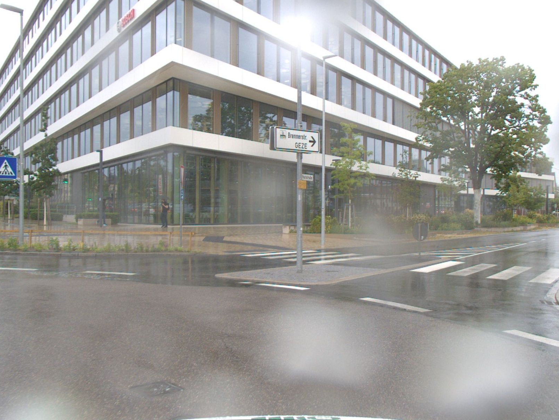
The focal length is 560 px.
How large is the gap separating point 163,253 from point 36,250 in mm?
4327

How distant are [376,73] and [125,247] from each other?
10148 mm

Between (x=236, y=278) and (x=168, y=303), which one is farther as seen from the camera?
(x=236, y=278)

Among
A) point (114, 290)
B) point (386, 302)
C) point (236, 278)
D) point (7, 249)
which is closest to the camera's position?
point (386, 302)

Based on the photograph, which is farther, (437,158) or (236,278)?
(437,158)

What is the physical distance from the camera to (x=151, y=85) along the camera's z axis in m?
39.2

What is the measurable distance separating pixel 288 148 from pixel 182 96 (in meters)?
25.3

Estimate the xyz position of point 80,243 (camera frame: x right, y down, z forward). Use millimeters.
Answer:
(-7249, 1167, 20366)

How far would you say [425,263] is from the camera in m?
17.5

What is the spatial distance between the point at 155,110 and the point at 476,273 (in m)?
29.5

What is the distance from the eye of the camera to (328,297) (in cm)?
1039

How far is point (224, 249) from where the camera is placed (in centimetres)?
2118

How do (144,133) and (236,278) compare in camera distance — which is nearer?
(236,278)

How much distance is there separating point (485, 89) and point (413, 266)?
129 feet

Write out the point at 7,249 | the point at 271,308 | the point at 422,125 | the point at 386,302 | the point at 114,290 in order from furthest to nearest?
1. the point at 422,125
2. the point at 7,249
3. the point at 114,290
4. the point at 386,302
5. the point at 271,308

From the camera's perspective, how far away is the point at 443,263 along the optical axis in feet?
58.1

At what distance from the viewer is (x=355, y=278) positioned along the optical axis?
1326 centimetres

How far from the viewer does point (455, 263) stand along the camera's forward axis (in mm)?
17696

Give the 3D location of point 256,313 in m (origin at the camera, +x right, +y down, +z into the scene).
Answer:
(-0.34, 1.48, 8.42)

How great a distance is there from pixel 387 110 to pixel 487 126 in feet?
56.7

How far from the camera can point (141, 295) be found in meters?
9.97

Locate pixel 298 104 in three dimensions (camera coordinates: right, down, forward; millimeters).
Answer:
(1508, -8147, 45868)

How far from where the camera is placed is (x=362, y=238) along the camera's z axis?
29.2 m
